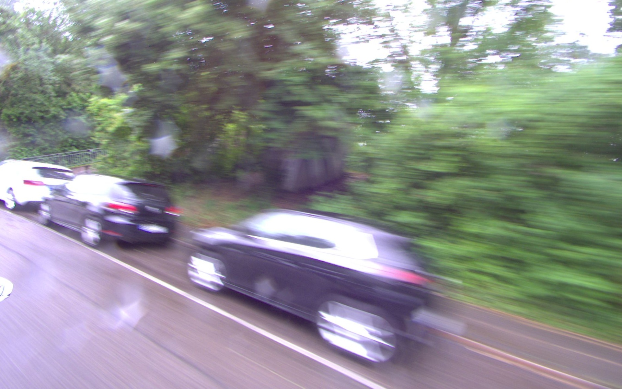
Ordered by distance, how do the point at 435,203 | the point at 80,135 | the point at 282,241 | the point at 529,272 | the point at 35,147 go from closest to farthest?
the point at 282,241 → the point at 529,272 → the point at 435,203 → the point at 35,147 → the point at 80,135

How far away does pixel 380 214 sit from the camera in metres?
8.09

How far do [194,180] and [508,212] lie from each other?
43.0 ft

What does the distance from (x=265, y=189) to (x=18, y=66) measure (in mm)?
14501

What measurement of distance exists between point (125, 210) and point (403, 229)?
5.91m

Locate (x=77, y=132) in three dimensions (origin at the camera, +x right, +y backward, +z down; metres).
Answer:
(-14.01, -19.04, -4.07)

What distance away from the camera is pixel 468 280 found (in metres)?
6.28

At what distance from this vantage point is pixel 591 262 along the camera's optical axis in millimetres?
5115

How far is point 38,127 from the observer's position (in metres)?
17.5

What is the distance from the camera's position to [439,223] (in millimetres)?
6985

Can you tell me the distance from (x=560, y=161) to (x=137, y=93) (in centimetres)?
1018

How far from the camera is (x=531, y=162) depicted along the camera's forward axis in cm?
570

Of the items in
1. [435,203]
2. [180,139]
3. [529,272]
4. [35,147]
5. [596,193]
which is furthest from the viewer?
[35,147]

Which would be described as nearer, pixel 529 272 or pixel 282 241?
pixel 282 241

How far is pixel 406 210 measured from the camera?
7401mm

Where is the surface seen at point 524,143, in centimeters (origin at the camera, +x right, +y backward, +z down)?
(372, -559, -101)

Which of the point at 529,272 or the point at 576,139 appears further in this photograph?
the point at 529,272

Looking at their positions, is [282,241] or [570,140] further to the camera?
[570,140]

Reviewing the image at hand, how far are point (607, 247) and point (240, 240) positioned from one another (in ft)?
18.5

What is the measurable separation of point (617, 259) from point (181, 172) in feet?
55.8

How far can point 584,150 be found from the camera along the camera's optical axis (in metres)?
5.38

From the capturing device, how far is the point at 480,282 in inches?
234

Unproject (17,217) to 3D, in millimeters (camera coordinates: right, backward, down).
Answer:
(-7666, -8297, 364)
